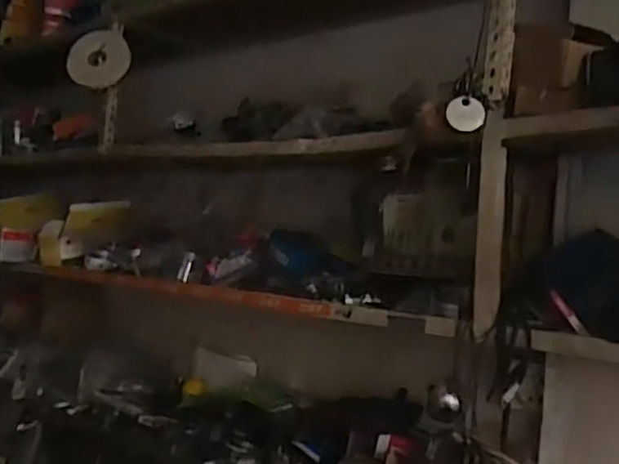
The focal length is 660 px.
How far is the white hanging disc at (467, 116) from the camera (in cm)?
88.5
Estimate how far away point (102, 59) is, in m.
1.598
